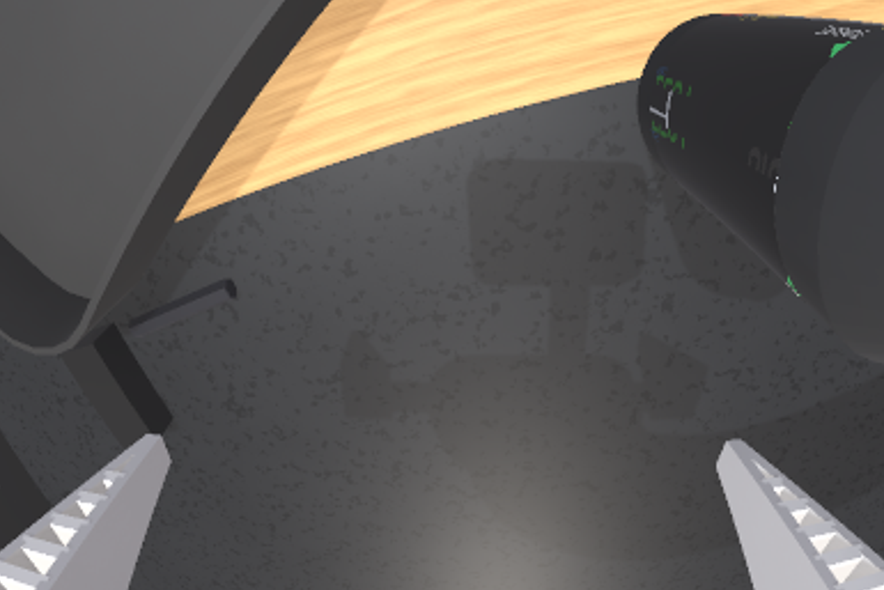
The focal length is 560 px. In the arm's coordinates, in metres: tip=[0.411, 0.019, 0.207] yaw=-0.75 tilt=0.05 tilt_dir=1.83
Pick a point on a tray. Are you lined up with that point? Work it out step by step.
Tray: at (74, 37)
Spot straight below the gripper: (458, 230)
Offset right in the image ≈ -0.146 m
Offset up in the image ≈ 0.082 m
Image right, in the arm's axes = (cos(yaw), sin(yaw)) = (cos(-0.75), sin(-0.75)) = (0.732, -0.682)
Image up, in the arm's axes = (-sin(yaw), cos(yaw)) = (0.682, 0.732)
Move = offset right × image right + offset up × image up = -0.146 × (0.732, -0.682) + 0.082 × (0.682, 0.732) = (-0.051, 0.160) m
Goal = tip + move = (0.411, 0.019) + (-0.051, 0.160) = (0.360, 0.179) m
Length of the move = √((-0.051)² + 0.160²) = 0.168 m
Lined up (within 0.02 m)? 0.168 ≥ 0.02, so no
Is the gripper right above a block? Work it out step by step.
Block: at (118, 386)
Spot straight below the gripper: (458, 230)
Offset right in the image ≈ -0.151 m
Offset up in the image ≈ -0.068 m
Image right, in the arm's axes = (cos(yaw), sin(yaw)) = (cos(-0.75), sin(-0.75)) = (0.732, -0.682)
Image up, in the arm's axes = (-sin(yaw), cos(yaw)) = (0.682, 0.732)
Move = offset right × image right + offset up × image up = -0.151 × (0.732, -0.682) + (-0.068) × (0.682, 0.732) = (-0.157, 0.053) m
Goal = tip + move = (0.411, 0.019) + (-0.157, 0.053) = (0.254, 0.072) m
Length of the move = √((-0.157)² + 0.053²) = 0.166 m
Lined up (within 0.02 m)? 0.166 ≥ 0.02, so no
